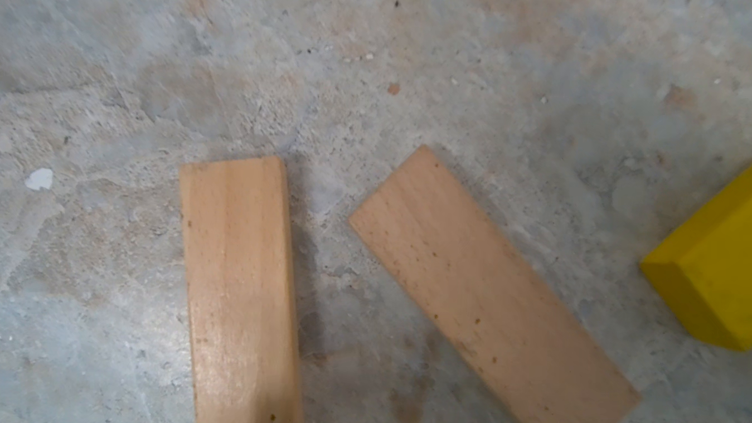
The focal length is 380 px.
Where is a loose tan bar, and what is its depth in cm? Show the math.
Position in the image: (242, 317)
Edge pixels: (189, 330), (297, 323)
Apparent size = √((297 − 189)² + (330 − 323)²) = 108 px
Physical size ≈ 3.1 cm
Distance = focal length × physical size / apparent size = 380 × 3.1 / 108 = 10.9 cm
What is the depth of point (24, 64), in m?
0.126
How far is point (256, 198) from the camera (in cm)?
10.7
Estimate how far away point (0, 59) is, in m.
0.126
